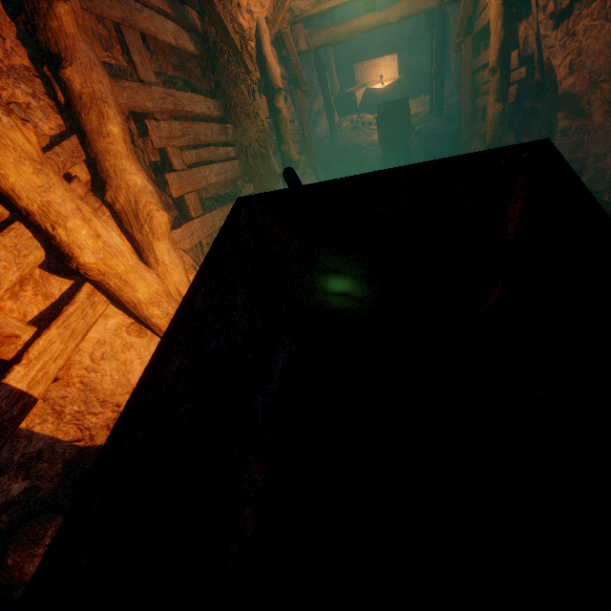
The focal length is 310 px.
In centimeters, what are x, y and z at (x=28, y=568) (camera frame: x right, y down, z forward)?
(-177, 167, 195)

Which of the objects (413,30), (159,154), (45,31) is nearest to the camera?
(45,31)

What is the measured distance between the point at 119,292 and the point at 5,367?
0.81 metres

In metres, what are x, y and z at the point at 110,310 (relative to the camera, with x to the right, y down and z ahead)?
(-1.57, 0.04, 2.46)

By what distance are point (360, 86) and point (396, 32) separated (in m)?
2.74

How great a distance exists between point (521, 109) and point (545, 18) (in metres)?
1.82

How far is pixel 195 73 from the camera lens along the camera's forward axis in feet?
14.1

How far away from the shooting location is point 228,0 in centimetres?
418

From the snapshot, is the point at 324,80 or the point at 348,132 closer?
the point at 324,80

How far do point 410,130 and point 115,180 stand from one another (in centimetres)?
987

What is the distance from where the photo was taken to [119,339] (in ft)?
8.14

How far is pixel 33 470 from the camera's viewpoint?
7.12ft

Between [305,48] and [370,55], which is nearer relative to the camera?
[305,48]

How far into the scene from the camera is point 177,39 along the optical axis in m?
3.54

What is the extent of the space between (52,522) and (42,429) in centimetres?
63

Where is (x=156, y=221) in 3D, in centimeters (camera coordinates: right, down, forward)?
(-124, -70, 254)

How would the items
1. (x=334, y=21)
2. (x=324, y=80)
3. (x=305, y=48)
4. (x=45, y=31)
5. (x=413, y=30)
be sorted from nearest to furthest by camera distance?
1. (x=45, y=31)
2. (x=305, y=48)
3. (x=324, y=80)
4. (x=334, y=21)
5. (x=413, y=30)

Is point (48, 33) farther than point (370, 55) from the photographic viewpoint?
No

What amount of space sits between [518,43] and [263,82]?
527 centimetres

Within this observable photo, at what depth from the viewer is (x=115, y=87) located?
2.65 m

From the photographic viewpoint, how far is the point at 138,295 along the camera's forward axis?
7.93ft

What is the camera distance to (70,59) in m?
2.06

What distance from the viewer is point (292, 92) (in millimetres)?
9266
